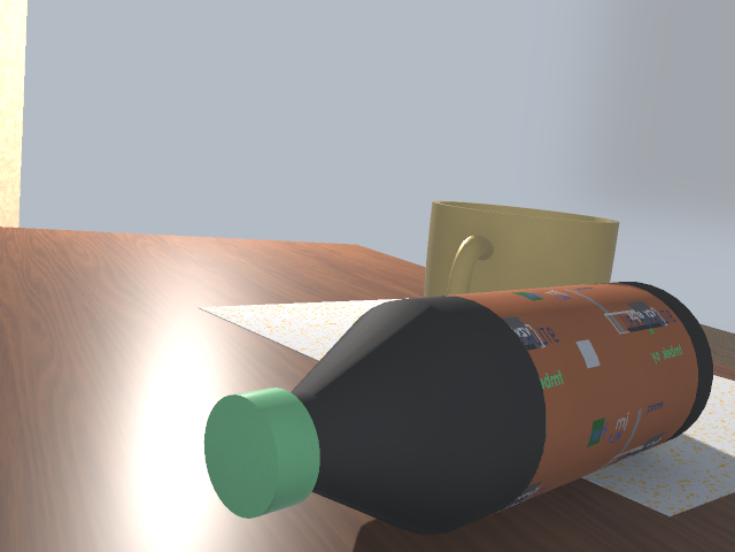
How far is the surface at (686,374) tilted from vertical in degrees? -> 11
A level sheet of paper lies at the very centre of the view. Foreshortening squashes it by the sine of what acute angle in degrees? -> 8
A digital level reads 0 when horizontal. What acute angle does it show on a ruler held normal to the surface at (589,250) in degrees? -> 1
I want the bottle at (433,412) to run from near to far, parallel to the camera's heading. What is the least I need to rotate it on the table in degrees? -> 44
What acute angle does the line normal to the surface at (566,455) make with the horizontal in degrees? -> 13
